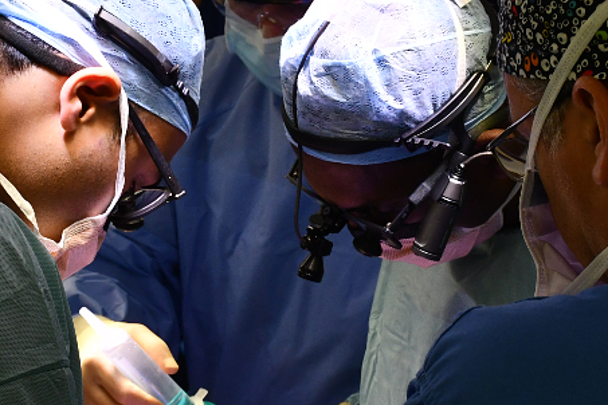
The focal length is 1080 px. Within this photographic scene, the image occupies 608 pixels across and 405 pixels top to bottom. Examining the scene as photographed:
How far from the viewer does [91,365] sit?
6.84 ft

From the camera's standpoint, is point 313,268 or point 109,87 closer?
point 109,87

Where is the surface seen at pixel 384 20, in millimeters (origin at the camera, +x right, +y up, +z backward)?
(126, 283, -1719)

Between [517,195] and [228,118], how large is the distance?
3.61 ft

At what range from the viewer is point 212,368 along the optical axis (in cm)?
256

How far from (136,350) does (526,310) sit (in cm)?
121

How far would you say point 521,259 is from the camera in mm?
1795

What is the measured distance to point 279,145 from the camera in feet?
8.34

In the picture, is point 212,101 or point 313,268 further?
point 212,101

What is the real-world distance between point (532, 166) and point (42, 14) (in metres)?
0.76

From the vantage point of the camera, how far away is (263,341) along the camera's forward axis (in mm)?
2422

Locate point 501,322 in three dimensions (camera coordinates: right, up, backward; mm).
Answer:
(172, -105, -937)

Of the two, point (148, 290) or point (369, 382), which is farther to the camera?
point (148, 290)

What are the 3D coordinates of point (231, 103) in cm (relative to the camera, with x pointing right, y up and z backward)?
(-18, 24, -271)

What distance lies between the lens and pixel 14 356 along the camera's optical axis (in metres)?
1.21

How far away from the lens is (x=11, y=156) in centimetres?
153

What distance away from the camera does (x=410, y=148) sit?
1.71 meters

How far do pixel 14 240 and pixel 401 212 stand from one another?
0.68 meters

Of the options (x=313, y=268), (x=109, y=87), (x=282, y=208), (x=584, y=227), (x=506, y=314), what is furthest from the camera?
(x=282, y=208)

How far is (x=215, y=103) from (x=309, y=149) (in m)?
0.96

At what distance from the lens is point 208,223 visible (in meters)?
2.59

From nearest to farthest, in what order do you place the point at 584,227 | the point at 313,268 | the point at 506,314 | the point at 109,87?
the point at 506,314
the point at 584,227
the point at 109,87
the point at 313,268

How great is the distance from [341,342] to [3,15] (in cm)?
106
